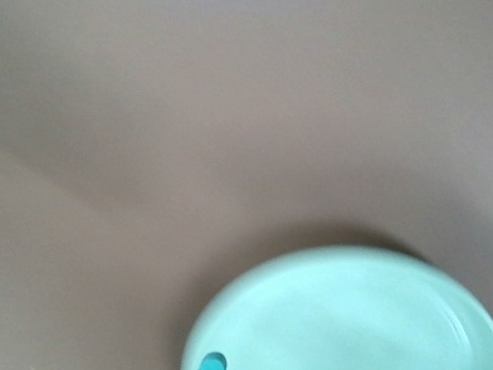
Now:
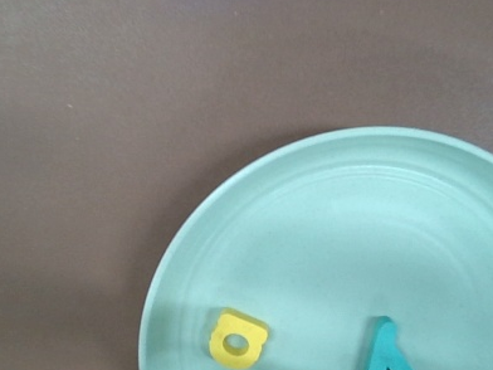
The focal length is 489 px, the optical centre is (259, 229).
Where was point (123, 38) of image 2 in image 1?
[274, 122]
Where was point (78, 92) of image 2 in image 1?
[224, 146]
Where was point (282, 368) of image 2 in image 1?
out of view
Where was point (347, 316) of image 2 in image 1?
[343, 363]
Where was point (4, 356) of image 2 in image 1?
[96, 295]
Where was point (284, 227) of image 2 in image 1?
[329, 294]
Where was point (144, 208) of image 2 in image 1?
[236, 240]
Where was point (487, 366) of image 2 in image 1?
out of view
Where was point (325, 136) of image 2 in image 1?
[385, 262]
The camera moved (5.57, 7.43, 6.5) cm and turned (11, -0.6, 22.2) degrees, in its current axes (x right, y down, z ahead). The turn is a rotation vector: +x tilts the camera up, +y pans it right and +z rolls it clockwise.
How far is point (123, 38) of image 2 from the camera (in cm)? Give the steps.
In image 1: (274, 122)
Lens distortion: small
Without the rotation = (274, 122) rotated by (-11, 0.6, -22.2) degrees = (256, 217)
Disparity in y = 217 - 38 = 179 px
Pixels from centre = 217 - 229 = -12 px
Depth = (focal length * move down - pixels from centre * move ahead) / disparity = (489 * 7.43 - (-12) * 6.5) / 179 = (3633.27 - (-78)) / 179 = 3711.27 / 179 = 20.7 cm
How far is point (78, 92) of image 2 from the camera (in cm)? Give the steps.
In image 1: (224, 146)
Lens distortion: small
Without the rotation = (224, 146) rotated by (-11, 0.6, -22.2) degrees = (219, 256)
Disparity in y = 256 - 92 = 164 px
Pixels from centre = 256 - 229 = 27 px
Depth = (focal length * move down - pixels from centre * move ahead) / disparity = (489 * 7.43 - 27 * 6.5) / 164 = (3633.27 - 175.5) / 164 = 3457.77 / 164 = 21.1 cm
